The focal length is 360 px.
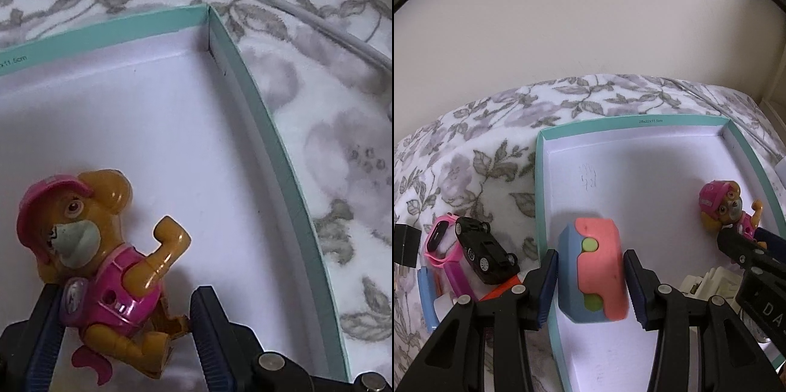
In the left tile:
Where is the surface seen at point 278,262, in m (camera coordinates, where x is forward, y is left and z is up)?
(0.139, -0.034, -0.026)

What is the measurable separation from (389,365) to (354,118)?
121 millimetres

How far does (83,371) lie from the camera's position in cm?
12.0

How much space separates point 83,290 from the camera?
10.1 centimetres

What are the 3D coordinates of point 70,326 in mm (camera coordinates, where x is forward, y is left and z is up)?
(98, 37, -40)

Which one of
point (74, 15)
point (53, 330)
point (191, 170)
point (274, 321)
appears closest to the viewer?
point (53, 330)

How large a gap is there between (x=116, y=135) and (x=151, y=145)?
0.059 ft

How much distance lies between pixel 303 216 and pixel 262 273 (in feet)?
0.101

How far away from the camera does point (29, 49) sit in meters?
0.157

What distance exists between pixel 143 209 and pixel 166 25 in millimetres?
97

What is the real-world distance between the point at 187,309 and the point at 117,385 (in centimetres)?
4.0

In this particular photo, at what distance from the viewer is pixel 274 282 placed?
0.137 metres

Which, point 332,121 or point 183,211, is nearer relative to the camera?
point 183,211

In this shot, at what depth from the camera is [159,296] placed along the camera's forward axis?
111 mm

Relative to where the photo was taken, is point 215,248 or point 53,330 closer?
point 53,330

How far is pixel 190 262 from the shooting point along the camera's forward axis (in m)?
0.140

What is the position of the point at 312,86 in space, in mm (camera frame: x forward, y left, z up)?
(181, -65, 59)

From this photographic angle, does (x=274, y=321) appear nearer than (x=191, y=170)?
Yes

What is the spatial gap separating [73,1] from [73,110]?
10.8 cm

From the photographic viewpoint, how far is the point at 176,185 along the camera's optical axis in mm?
153

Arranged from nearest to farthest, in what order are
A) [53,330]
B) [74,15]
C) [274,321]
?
1. [53,330]
2. [274,321]
3. [74,15]

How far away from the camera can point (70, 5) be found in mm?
211

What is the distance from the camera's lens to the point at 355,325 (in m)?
0.133
